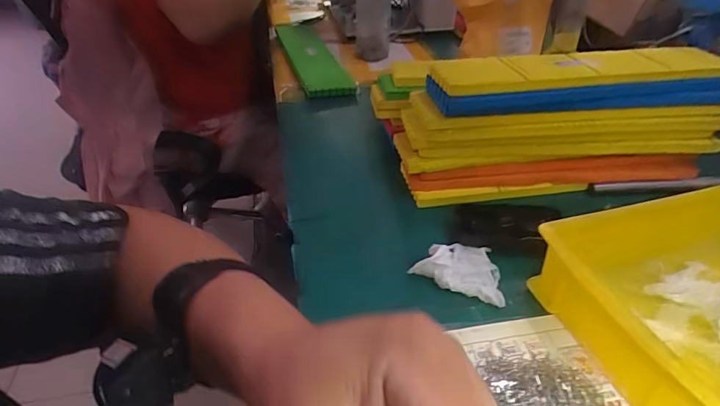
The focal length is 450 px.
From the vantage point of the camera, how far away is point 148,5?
0.92 m

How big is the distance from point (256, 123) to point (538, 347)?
0.82m

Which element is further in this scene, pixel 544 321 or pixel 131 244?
pixel 544 321

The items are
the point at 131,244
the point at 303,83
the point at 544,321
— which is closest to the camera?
the point at 131,244

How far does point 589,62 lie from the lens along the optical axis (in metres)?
0.49

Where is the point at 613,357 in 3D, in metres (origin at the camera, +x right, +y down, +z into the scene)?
(0.188, 0.114, 0.334)

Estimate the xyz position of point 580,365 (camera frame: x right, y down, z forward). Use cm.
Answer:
(17.5, 12.8, 35.7)

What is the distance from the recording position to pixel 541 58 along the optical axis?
512 mm

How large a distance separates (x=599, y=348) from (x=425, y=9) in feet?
2.60

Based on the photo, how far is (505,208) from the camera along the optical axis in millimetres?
477

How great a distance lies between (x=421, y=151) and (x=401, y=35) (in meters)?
0.54

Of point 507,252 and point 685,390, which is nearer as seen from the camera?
point 685,390

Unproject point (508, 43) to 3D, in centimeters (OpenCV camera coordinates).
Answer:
(21.6, -23.2, 65.3)

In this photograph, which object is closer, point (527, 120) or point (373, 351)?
point (373, 351)

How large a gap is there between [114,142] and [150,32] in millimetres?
238

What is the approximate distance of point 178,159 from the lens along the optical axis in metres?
1.05

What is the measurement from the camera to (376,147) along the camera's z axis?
62.8 centimetres

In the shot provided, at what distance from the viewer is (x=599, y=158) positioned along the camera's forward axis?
0.52m

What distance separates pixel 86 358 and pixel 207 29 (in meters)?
0.71

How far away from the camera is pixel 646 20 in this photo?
78.1cm

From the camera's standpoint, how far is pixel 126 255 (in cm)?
31.9

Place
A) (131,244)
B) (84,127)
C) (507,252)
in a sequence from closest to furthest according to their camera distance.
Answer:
(131,244) < (507,252) < (84,127)

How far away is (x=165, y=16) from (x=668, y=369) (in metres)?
0.97
